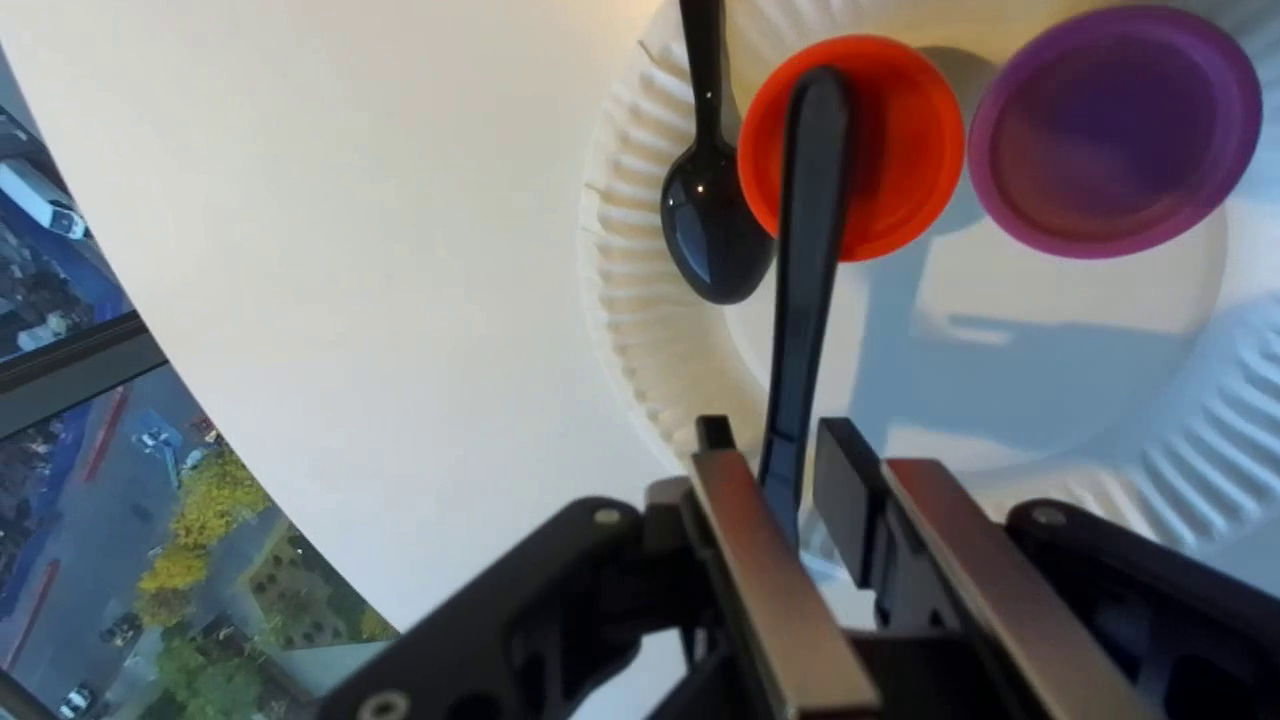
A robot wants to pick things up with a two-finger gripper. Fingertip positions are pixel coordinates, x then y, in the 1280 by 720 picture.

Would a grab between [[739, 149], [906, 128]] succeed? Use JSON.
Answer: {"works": true}

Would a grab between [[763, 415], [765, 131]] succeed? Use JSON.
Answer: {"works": false, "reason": "slips"}

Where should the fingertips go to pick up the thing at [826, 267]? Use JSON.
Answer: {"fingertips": [[736, 190], [901, 199]]}

